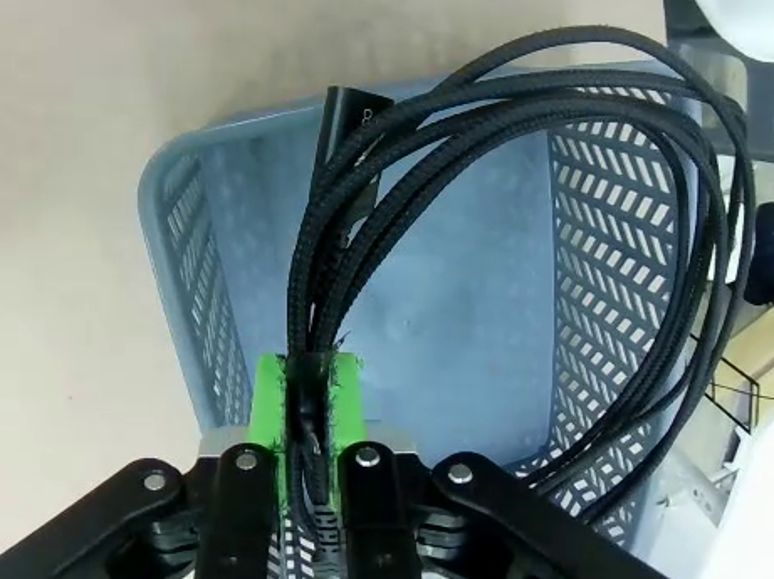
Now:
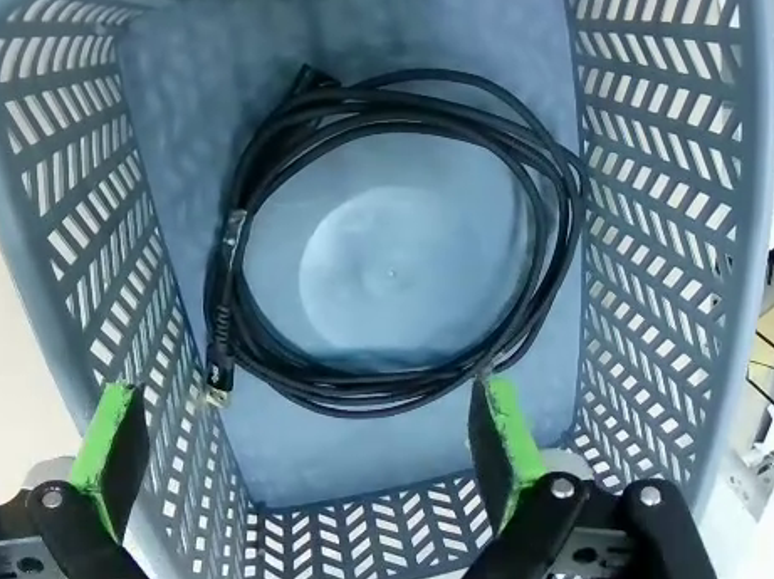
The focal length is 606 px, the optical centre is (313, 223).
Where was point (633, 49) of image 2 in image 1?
[597, 156]
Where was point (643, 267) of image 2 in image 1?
[602, 317]
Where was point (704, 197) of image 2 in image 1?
[646, 269]
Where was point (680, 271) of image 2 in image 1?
[629, 321]
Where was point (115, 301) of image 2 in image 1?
[217, 351]
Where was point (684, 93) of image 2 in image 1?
[633, 193]
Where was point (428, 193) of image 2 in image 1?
[436, 260]
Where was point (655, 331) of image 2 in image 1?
[612, 365]
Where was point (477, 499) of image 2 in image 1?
hidden
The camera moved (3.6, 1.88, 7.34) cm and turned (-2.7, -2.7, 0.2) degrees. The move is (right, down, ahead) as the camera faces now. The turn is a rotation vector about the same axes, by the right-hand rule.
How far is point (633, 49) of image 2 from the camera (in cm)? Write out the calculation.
In image 1: (597, 156)
Lens distortion: too large to triangulate
Depth by eye ≈ 20.7 cm
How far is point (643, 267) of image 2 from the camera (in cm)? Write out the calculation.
In image 1: (602, 317)
Lens distortion: too large to triangulate
Depth by eye ≈ 23.3 cm
